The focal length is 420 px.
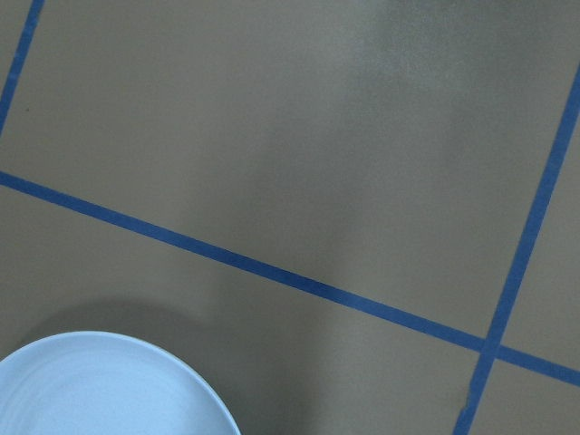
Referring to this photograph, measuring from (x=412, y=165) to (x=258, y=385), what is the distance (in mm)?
192

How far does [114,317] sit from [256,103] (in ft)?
0.628

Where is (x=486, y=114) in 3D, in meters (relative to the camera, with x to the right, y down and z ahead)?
(0.135, -0.070, 0.289)

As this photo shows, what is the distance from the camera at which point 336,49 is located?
300mm

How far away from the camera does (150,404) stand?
1.011ft

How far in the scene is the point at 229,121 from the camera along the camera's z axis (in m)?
0.307

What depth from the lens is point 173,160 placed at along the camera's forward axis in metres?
0.311

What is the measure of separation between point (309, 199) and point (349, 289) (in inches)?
2.75

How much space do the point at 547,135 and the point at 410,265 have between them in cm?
12.8

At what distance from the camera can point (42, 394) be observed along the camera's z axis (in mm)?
313

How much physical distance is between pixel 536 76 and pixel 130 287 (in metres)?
0.326

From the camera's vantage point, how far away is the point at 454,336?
290 millimetres

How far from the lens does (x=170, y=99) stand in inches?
12.28

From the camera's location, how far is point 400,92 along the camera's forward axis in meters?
0.295

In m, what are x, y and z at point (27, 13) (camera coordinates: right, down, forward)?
(-0.205, -0.158, 0.325)

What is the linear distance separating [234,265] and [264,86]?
0.132 m

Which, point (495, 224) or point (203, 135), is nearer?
point (495, 224)

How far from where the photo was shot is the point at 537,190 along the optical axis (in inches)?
11.23

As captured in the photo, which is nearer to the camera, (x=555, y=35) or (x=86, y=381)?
(x=555, y=35)

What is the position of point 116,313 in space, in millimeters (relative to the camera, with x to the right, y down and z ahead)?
(-131, 73, 315)
